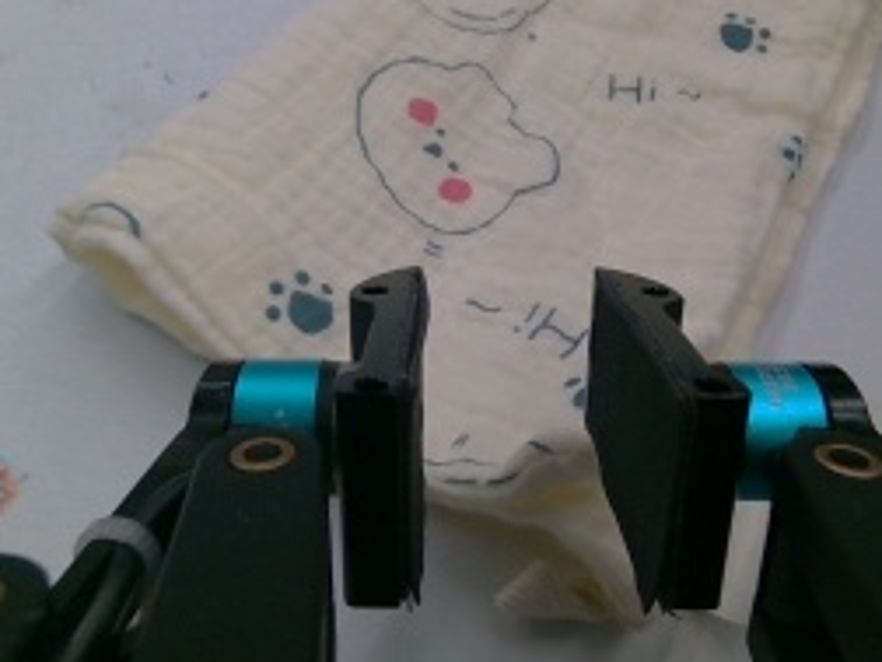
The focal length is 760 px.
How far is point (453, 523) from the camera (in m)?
0.144
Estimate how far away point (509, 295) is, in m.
0.176
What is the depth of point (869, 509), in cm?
6.1
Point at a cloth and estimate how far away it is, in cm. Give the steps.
Pixel: (561, 99)
Edges: (267, 49), (781, 272)
Size in the image = √((781 - 267)² + (272 - 49)²) = 560 px
Actual size ≈ 14.3 cm
Depth = focal length × actual size / size in the image = 760 × 14.3 / 560 = 19.4 cm
